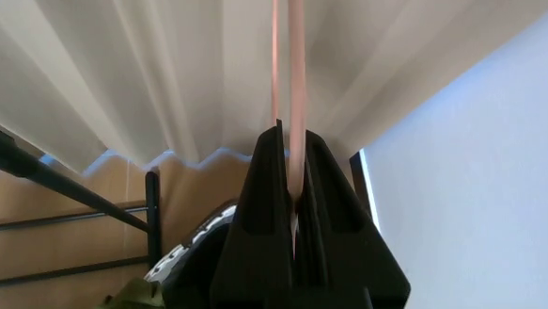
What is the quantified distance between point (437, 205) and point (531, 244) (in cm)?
23.3

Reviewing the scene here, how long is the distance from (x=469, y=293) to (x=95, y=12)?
0.92 m

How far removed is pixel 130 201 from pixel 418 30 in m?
0.92

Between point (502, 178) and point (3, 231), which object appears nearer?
point (502, 178)

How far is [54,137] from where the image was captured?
74.5 cm

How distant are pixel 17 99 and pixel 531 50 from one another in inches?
37.65

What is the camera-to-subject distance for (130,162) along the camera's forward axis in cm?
100.3

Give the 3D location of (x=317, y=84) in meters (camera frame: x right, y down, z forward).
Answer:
(0.097, -0.157, 0.688)

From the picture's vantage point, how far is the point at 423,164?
0.84m

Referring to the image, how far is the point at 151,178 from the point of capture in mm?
987

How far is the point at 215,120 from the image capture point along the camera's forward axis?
0.78 metres

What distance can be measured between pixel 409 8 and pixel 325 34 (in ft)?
0.44

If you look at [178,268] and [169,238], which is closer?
[178,268]

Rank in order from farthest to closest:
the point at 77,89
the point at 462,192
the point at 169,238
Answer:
the point at 169,238, the point at 462,192, the point at 77,89

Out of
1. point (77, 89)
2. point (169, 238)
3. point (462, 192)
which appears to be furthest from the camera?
point (169, 238)

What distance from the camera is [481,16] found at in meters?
0.52

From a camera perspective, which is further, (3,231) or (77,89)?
(3,231)

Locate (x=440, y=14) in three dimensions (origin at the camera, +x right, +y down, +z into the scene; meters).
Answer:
(0.277, -0.233, 0.509)

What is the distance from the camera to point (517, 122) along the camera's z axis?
572 mm

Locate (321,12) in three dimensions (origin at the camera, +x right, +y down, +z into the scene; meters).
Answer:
(0.075, -0.219, 0.472)

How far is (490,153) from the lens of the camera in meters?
0.63

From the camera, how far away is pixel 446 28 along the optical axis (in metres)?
0.55

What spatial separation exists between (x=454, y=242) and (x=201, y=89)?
69.5 centimetres
